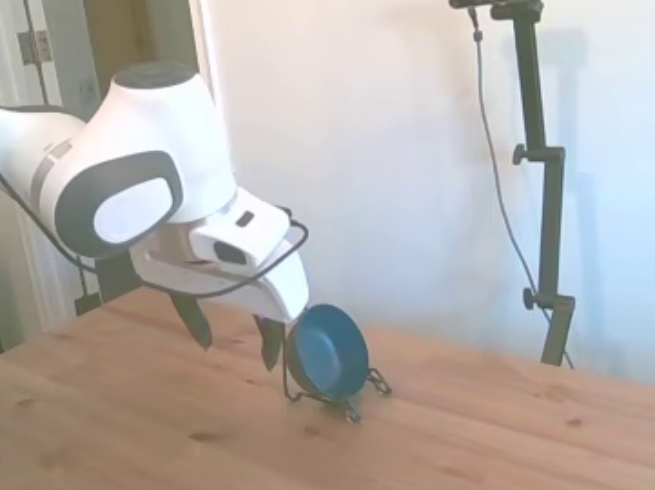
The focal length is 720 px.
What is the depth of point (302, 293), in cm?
68.3
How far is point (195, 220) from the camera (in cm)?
64.1
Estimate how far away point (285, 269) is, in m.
0.660
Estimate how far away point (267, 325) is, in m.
0.718
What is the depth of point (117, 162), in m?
0.568
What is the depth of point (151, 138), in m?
0.585
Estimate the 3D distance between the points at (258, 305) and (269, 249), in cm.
7.5
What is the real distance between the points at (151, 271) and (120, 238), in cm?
18.3
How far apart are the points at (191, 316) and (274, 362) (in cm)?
10.3
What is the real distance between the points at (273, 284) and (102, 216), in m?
0.172
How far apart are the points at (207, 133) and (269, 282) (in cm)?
14.7
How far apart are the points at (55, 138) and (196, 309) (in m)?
0.269
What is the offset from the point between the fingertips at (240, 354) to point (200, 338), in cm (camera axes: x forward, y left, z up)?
0.3, 4.5, 1.8
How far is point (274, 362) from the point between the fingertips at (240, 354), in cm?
4.9
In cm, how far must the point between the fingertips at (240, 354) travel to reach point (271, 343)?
7.0
